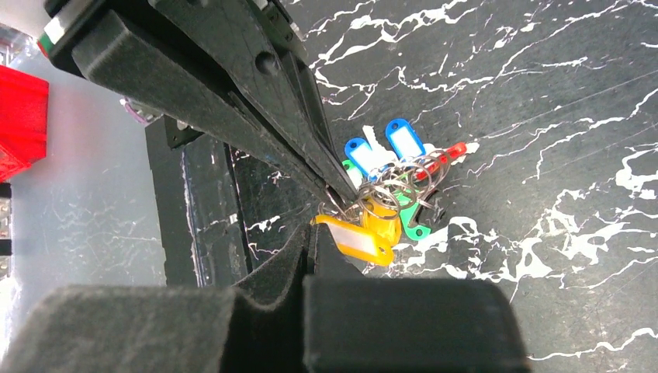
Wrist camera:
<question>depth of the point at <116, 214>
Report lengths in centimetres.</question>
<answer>~46.1 centimetres</answer>
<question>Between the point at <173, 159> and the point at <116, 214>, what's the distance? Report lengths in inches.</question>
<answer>~5.0 inches</answer>
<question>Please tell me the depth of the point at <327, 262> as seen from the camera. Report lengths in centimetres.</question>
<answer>~9.6 centimetres</answer>
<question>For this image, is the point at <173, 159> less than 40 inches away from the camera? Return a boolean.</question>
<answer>true</answer>
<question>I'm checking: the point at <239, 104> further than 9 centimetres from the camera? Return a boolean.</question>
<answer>true</answer>
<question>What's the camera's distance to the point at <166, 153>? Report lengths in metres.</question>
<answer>~0.430 metres</answer>
